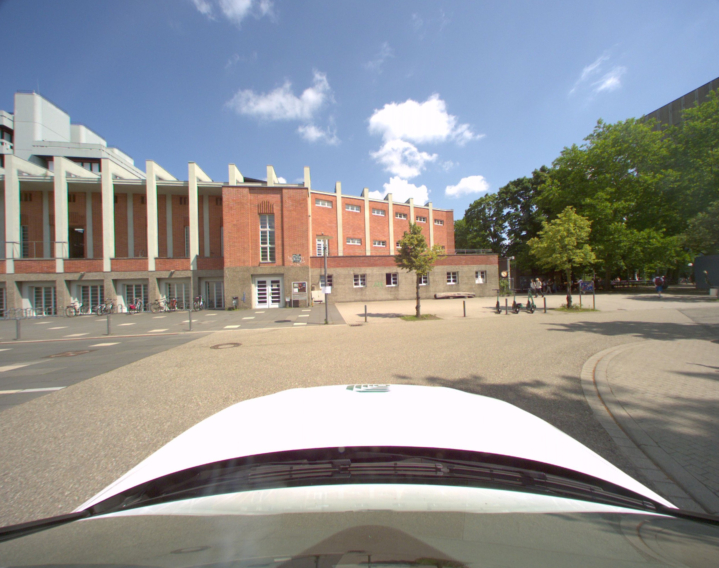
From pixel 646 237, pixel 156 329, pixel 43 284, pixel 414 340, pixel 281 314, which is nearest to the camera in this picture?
pixel 414 340

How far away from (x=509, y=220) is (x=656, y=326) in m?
31.8

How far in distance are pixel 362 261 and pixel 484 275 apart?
1208cm

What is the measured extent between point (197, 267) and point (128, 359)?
16.8 m

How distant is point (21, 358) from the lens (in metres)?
6.95

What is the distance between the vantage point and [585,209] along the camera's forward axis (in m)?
26.4

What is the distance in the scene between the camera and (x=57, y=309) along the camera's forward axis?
19.4 m

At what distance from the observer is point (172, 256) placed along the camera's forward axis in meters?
23.0

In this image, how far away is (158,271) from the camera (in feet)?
67.6

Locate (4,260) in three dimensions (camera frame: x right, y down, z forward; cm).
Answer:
(-2541, -150, 1899)

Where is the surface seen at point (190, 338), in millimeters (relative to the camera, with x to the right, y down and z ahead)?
(-6005, 1909, 9286)

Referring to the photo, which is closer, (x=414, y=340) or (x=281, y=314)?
(x=414, y=340)

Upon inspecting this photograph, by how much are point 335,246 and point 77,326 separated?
58.5 ft

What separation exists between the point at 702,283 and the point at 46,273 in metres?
49.8

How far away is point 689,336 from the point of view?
6867 millimetres

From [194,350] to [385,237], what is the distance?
2427 cm

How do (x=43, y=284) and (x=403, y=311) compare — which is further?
(x=43, y=284)

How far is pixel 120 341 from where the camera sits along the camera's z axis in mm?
9086

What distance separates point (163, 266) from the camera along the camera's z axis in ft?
67.6

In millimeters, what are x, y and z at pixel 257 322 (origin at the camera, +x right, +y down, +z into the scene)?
(-5140, 1887, 12861)

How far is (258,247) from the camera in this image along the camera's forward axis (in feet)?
65.6

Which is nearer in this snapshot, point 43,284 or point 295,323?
point 295,323

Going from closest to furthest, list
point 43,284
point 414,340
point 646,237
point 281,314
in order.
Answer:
point 414,340 → point 281,314 → point 43,284 → point 646,237
